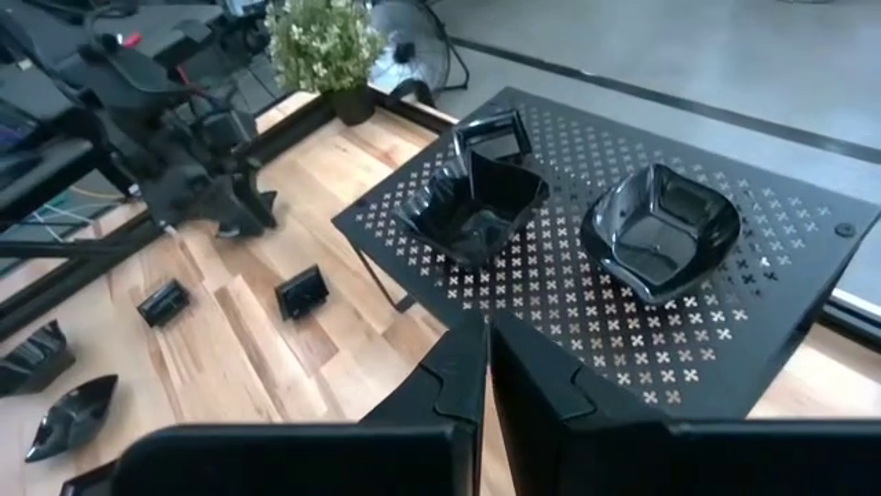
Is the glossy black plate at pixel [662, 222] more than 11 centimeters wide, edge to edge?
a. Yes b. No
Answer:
b
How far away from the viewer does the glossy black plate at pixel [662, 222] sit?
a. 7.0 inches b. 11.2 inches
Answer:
b
